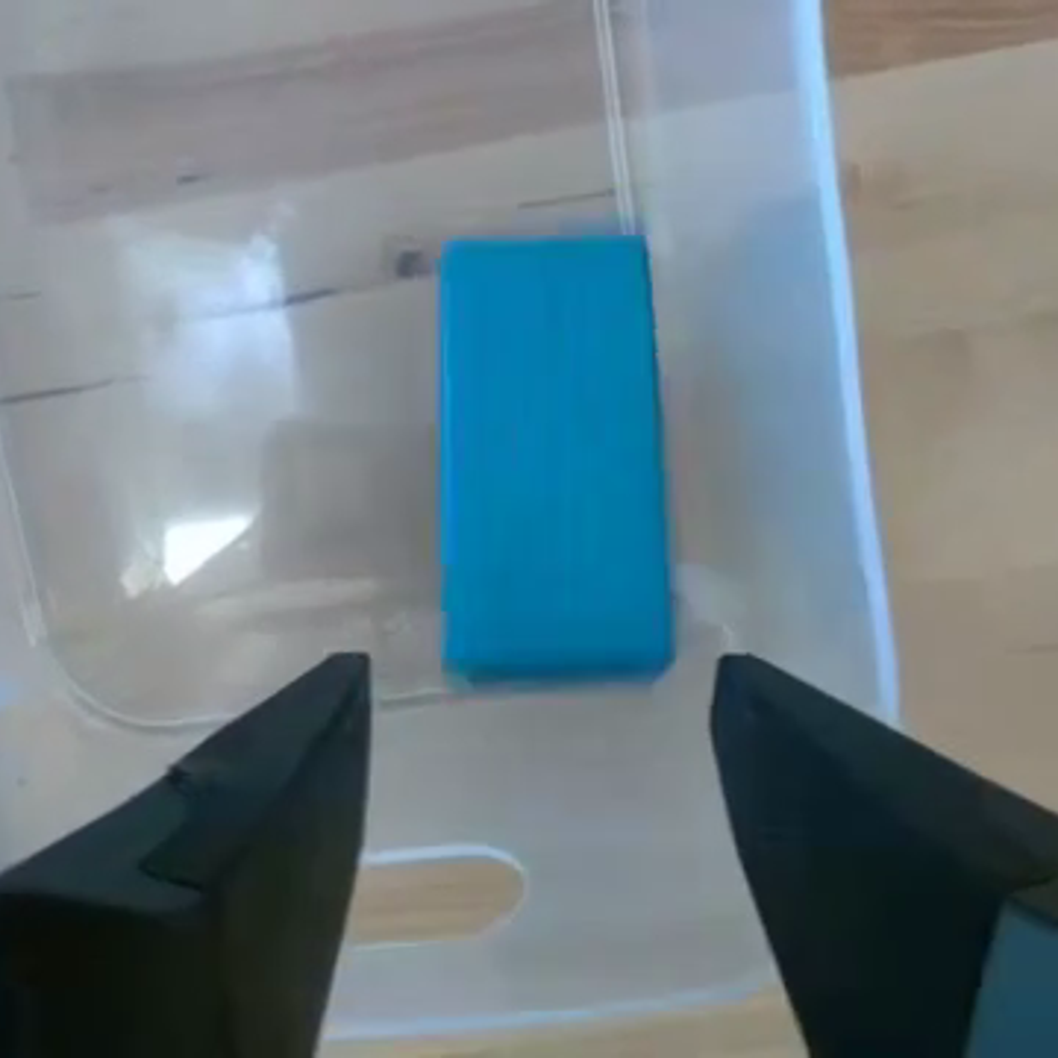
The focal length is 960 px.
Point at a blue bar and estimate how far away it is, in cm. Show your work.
Pixel: (551, 456)
Opposite edges: (553, 235), (557, 679)
Size in the image = √((557 - 553)² + (679 - 235)²) = 444 px
Real size ≈ 6.3 cm
Depth = focal length · real size / size in the image = 960 · 6.3 / 444 = 13.6 cm
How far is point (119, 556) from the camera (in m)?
0.179
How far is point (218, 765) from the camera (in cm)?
7.6
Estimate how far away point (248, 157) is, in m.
0.165
